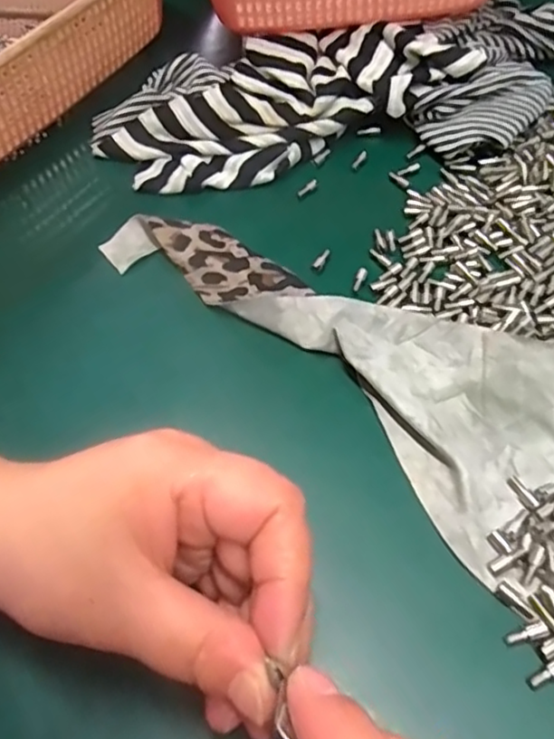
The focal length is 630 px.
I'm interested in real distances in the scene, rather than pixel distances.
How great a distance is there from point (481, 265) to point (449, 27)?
171 millimetres

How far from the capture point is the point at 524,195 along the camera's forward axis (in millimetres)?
333

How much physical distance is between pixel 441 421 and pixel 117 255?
7.22 inches

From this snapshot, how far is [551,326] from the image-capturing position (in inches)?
11.62

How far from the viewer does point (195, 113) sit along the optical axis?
362 mm

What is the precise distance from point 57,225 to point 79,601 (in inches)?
9.28

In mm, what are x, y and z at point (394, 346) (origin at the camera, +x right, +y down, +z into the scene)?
(52, -11, 288)

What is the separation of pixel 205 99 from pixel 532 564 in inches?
11.37

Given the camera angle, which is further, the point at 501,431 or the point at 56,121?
the point at 56,121

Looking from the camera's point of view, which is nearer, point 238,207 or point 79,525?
point 79,525

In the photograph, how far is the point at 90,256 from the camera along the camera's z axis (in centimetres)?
34.0

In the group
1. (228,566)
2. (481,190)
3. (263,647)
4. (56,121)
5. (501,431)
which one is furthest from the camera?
(56,121)

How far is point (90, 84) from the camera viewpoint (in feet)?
1.254

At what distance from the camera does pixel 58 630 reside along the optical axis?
7.43 inches

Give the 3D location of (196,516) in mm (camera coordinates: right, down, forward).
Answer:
(-23, 42, 188)

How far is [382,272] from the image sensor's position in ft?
1.041

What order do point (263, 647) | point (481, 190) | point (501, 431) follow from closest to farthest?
point (263, 647) → point (501, 431) → point (481, 190)

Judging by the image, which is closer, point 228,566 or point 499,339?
point 228,566

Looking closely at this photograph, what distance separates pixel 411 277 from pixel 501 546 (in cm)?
13.0

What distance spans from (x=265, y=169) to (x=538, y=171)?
14.6cm

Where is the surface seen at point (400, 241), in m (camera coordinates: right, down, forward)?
(0.063, -0.067, 0.327)

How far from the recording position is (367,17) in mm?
369

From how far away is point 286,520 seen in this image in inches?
7.29
